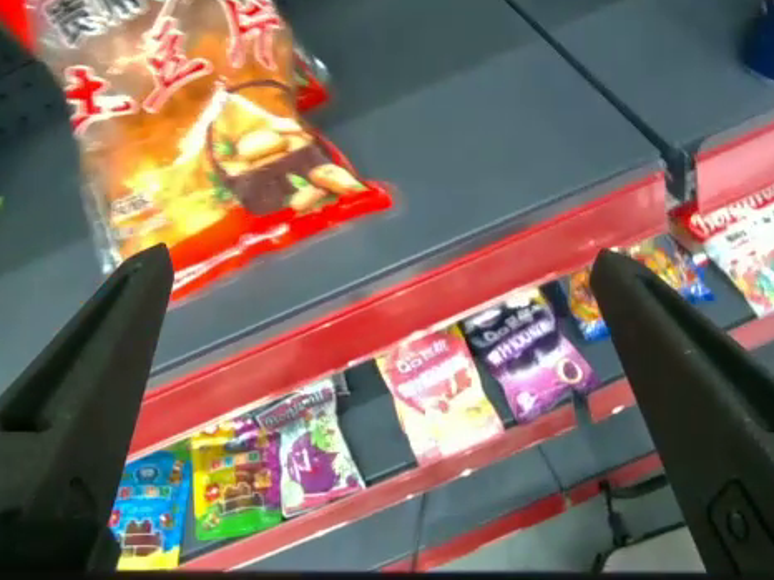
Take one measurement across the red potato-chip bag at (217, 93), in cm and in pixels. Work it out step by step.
Physical span ≈ 13.6 cm
Edges: (83, 152), (292, 62)
Span in pixels = √((292 − 83)² + (152 − 62)²) = 228 px
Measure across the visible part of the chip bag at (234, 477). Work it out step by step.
Physical span ≈ 10.9 cm
Edges: (194, 479), (279, 475)
Span in pixels = √((279 − 194)² + (479 − 475)²) = 85 px
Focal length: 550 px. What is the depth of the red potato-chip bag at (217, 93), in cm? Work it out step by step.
Depth = focal length × physical span / span in pixels = 550 × 13.6 / 228 = 32.8 cm
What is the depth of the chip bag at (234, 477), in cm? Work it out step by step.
Depth = focal length × physical span / span in pixels = 550 × 10.9 / 85 = 70.5 cm
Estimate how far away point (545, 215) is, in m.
0.319
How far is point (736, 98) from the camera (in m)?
0.329
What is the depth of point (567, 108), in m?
0.356
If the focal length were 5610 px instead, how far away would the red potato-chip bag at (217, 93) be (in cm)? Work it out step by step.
Depth = focal length × physical span / span in pixels = 5610 × 13.6 / 228 = 334.6 cm
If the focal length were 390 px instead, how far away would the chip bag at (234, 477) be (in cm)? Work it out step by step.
Depth = focal length × physical span / span in pixels = 390 × 10.9 / 85 = 50.0 cm
